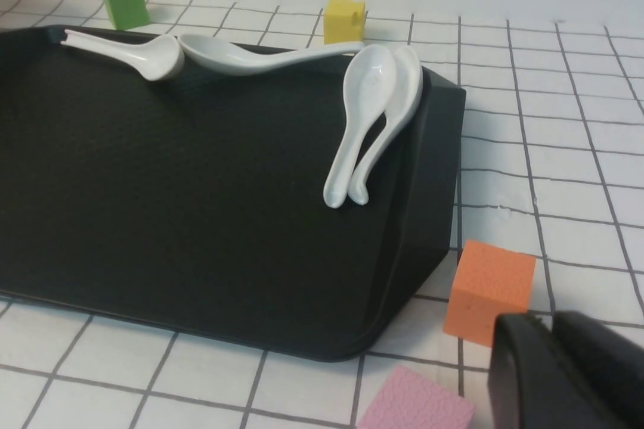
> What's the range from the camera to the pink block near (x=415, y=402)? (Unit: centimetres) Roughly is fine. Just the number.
22
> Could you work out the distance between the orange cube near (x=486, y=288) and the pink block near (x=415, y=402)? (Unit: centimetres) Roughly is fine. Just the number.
7
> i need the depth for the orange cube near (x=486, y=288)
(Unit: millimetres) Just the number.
262
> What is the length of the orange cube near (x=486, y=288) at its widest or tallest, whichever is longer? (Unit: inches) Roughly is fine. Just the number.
2
